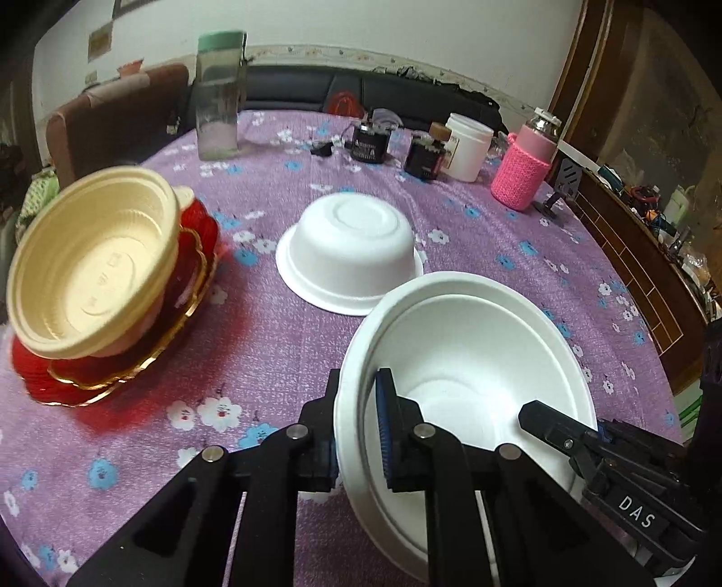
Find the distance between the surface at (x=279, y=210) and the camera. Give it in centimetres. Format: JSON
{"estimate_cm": 27.4}

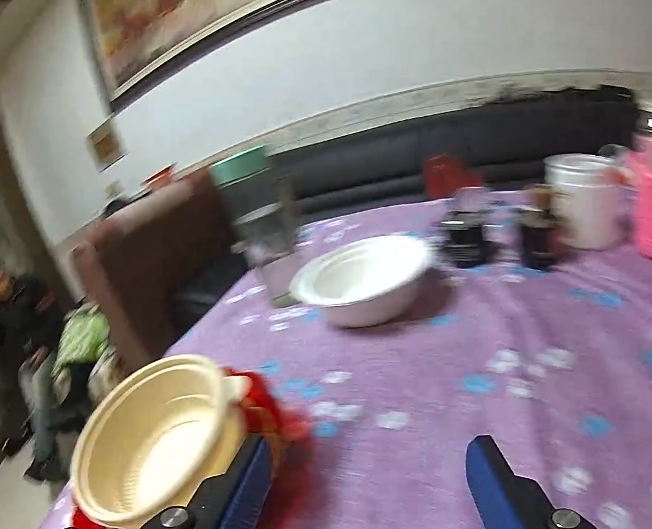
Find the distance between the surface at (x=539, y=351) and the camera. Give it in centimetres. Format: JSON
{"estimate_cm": 27.9}

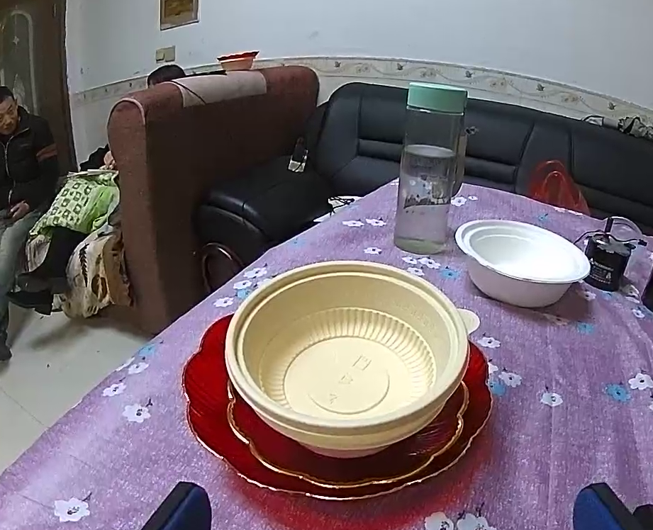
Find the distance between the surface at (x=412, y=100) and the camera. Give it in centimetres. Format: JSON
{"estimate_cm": 46.8}

